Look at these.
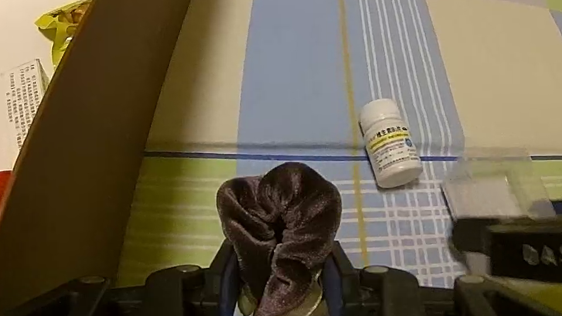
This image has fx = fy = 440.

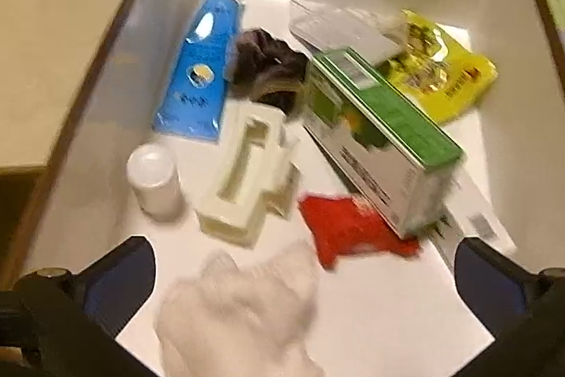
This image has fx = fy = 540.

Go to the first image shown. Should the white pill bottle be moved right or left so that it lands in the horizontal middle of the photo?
Left.
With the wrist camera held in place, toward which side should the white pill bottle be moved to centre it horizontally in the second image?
Right.
